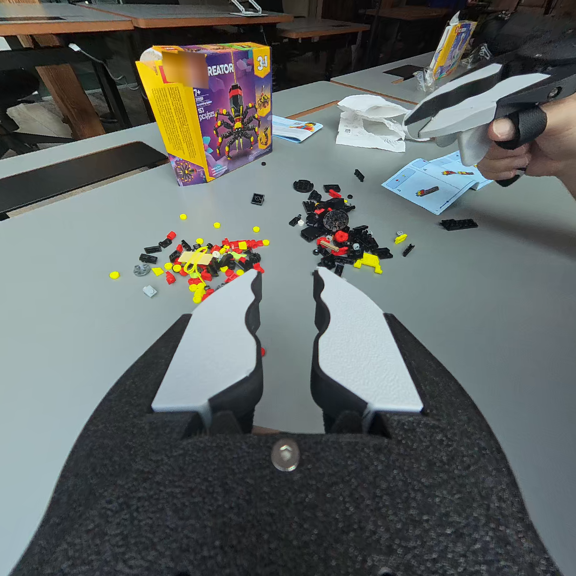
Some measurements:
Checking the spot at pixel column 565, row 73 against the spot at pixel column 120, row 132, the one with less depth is the spot at pixel column 565, row 73.
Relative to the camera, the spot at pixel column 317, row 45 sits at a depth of 87 inches.
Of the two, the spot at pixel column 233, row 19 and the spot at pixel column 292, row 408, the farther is the spot at pixel column 233, row 19.
